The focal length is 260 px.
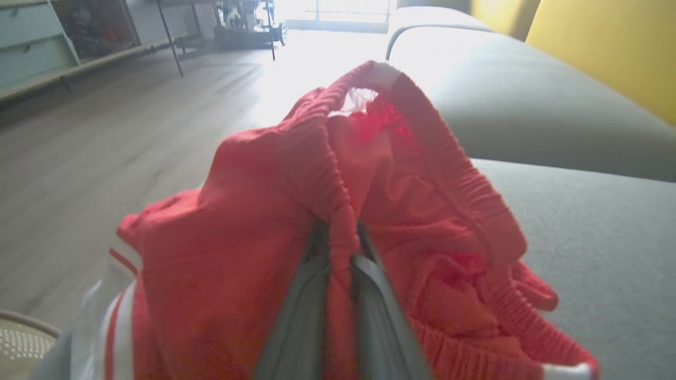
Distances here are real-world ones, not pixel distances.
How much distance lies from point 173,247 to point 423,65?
0.768 metres

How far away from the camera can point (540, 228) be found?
206 mm

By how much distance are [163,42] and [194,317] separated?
8.585 ft

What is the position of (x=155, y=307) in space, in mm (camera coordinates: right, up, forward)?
(-65, -38, 89)

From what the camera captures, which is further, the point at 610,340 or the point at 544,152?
the point at 544,152

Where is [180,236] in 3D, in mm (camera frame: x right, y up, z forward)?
(-57, -13, 92)

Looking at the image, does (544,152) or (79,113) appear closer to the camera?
(544,152)

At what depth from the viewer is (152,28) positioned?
1.828 m

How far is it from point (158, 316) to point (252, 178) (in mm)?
59

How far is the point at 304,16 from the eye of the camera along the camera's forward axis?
3263 millimetres

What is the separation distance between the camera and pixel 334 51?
7.652 feet

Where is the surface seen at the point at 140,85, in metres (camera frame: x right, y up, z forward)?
(-1.285, 0.758, 1.625)

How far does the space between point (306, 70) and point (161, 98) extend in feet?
3.140

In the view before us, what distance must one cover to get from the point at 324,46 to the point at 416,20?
4.353 ft

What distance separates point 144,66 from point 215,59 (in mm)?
540

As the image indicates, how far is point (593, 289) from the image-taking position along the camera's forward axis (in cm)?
16.2

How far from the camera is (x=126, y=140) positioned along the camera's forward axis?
1090mm

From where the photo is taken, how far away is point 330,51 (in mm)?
2361

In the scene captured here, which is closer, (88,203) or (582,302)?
(582,302)

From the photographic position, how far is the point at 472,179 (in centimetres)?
11.1

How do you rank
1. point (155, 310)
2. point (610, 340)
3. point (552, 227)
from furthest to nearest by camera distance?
1. point (552, 227)
2. point (610, 340)
3. point (155, 310)

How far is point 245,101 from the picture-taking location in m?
1.417

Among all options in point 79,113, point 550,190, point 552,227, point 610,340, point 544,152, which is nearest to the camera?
point 610,340
